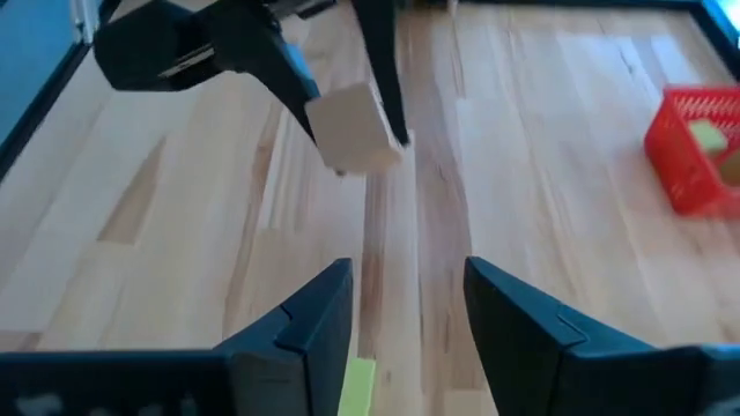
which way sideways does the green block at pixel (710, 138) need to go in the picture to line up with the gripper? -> Left
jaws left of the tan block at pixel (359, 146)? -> Nope
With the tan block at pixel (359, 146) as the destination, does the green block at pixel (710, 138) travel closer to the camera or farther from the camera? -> Closer
